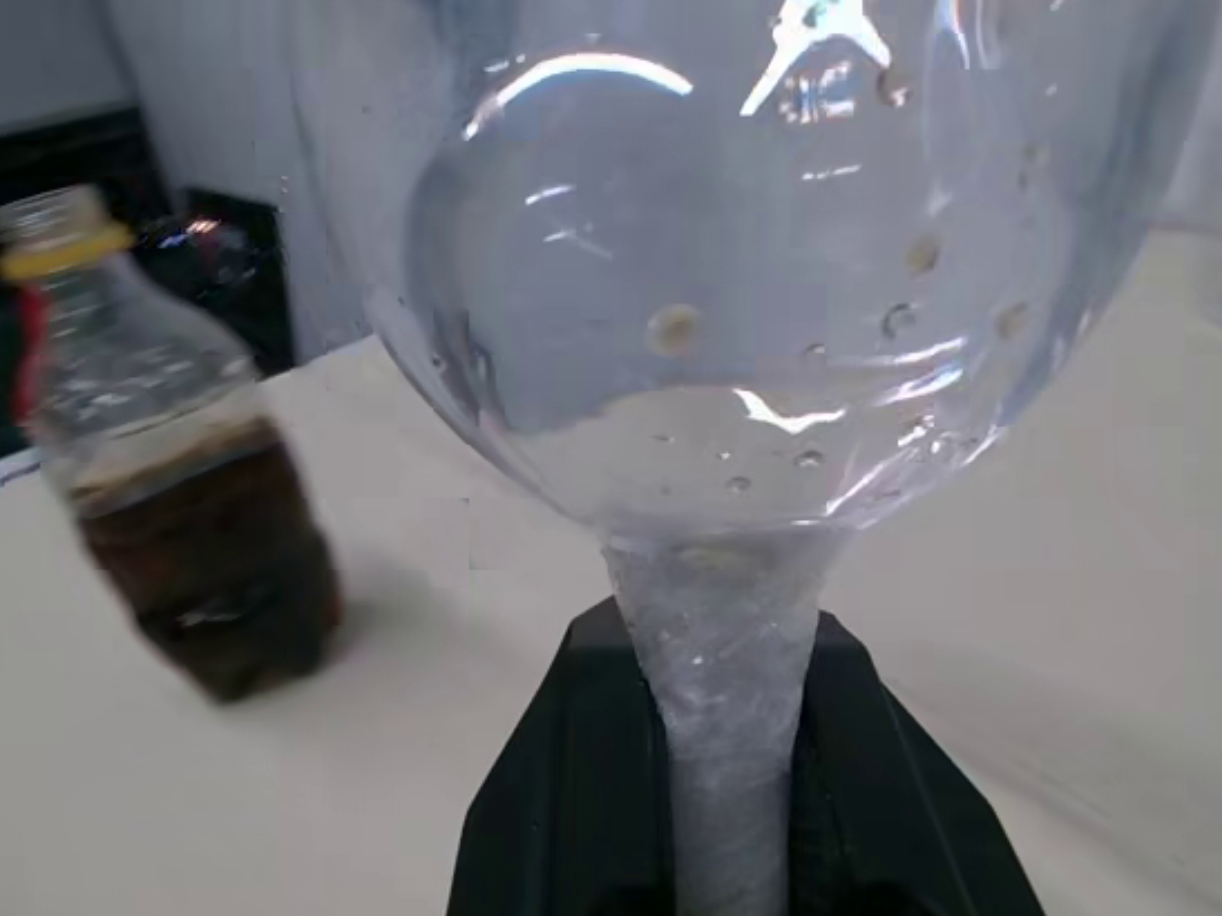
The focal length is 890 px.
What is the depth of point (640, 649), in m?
0.07
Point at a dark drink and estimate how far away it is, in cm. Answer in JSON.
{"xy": [213, 546], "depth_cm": 28.7}
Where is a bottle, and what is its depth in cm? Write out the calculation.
Pixel: (144, 412)
Edges: (55, 193), (258, 689)
Apparent span = √((258 − 55)² + (689 − 193)²) = 536 px
Actual span ≈ 16.8 cm
Depth = focal length × actual span ÷ apparent span = 890 × 16.8 ÷ 536 = 27.9 cm
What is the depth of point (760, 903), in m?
0.07
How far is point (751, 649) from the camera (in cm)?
7.2
